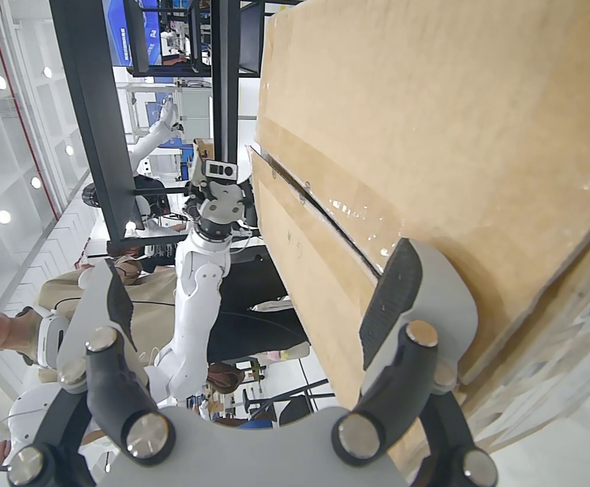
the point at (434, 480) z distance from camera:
66 mm
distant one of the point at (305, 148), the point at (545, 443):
the point at (545, 443)
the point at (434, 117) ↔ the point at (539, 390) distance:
112 mm
